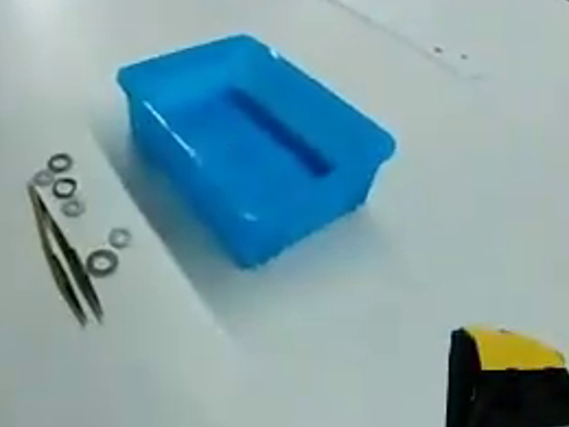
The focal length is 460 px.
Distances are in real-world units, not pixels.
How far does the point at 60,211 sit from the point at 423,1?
585mm

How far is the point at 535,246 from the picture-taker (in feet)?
1.043

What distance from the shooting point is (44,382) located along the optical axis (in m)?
0.203

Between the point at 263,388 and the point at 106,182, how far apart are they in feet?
0.570

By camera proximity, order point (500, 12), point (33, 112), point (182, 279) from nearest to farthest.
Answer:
point (182, 279) < point (33, 112) < point (500, 12)

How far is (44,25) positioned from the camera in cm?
43.8

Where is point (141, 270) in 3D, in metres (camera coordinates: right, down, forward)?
(-0.082, 0.035, 0.261)

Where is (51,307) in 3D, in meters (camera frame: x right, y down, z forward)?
(-0.126, 0.057, 0.232)

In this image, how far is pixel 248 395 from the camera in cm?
22.3

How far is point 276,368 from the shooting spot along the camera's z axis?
0.235 m

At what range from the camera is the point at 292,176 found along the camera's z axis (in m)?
0.329

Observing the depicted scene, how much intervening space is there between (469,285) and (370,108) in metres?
0.190

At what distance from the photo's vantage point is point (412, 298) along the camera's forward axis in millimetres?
276

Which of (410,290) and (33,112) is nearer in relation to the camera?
(410,290)

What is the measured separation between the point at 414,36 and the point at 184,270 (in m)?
0.421

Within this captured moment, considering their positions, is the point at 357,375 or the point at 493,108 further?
the point at 493,108

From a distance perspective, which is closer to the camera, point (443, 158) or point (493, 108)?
point (443, 158)

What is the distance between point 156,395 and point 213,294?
0.068 m

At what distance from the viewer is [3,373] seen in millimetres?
199

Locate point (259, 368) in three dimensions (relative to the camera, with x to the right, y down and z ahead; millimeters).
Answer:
(-10, 82, 233)

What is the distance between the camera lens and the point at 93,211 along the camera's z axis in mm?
282

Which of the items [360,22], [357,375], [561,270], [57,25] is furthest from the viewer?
[360,22]

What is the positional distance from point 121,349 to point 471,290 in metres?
0.214
